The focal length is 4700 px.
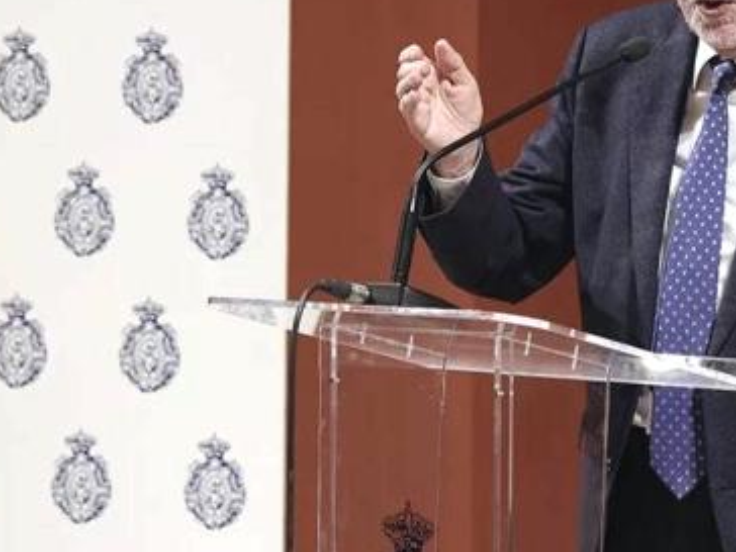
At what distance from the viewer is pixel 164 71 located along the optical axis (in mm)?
8199

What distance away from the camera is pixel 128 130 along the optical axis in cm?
823

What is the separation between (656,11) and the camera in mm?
6016

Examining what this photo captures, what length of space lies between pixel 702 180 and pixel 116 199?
9.26 ft

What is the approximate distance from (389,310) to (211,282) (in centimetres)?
350

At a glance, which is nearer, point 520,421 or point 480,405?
point 520,421

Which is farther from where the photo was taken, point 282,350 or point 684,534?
point 282,350

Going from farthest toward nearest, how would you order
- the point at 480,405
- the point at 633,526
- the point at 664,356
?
the point at 480,405 > the point at 633,526 > the point at 664,356

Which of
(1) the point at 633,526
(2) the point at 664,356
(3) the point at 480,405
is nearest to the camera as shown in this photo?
(2) the point at 664,356

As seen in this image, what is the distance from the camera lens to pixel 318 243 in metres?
8.42

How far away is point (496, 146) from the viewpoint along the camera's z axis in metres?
8.51

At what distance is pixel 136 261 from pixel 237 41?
0.43 meters

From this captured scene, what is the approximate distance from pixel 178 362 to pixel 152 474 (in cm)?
20

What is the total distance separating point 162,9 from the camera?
323 inches

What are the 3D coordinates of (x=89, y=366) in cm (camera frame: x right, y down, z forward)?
(-49, 16, 826)

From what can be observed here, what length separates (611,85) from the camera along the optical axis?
19.5 ft

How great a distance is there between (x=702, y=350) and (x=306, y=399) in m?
2.96

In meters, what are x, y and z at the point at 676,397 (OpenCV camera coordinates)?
(0.36, 0.14, 5.45)

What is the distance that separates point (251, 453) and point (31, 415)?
1.40 ft

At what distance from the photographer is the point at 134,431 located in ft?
27.0

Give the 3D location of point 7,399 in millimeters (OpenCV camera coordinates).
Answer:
(-637, 218, 8309)

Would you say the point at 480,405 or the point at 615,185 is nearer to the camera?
the point at 615,185

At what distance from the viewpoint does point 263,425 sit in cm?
814
